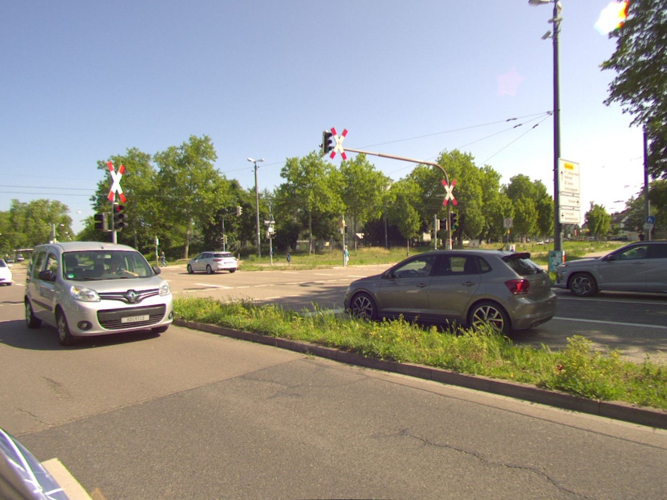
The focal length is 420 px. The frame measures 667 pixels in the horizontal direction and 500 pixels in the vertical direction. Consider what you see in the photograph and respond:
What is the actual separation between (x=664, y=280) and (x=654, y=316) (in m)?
3.29

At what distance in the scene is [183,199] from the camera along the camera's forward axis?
184ft

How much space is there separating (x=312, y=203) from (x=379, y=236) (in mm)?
26545

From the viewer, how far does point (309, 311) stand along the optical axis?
10.0 m

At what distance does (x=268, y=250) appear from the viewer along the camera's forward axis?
58815 mm

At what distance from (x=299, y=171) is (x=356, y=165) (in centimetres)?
941

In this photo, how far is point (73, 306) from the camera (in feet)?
24.7

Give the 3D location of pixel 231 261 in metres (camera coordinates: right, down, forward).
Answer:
(-6.34, 0.71, 26.19)

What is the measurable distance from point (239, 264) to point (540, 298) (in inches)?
882

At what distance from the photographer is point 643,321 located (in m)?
7.58

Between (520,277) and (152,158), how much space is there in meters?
50.3

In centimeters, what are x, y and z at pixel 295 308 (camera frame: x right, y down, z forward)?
(-95, 144, 1058)

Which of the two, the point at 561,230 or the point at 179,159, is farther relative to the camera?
the point at 179,159

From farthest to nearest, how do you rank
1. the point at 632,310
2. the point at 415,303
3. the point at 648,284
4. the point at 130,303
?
1. the point at 648,284
2. the point at 632,310
3. the point at 130,303
4. the point at 415,303

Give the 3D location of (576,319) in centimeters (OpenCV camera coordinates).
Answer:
(470, 131, 787)

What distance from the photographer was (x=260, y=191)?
60.7 metres

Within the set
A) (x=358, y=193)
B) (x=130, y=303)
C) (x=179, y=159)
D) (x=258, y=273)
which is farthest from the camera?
(x=358, y=193)

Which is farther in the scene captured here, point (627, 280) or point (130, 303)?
point (627, 280)

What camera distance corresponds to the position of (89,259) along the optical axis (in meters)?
9.69

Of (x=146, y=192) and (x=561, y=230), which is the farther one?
(x=146, y=192)

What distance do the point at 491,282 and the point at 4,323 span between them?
33.6 feet

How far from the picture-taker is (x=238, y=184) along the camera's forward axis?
189 feet

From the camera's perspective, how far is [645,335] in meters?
6.38
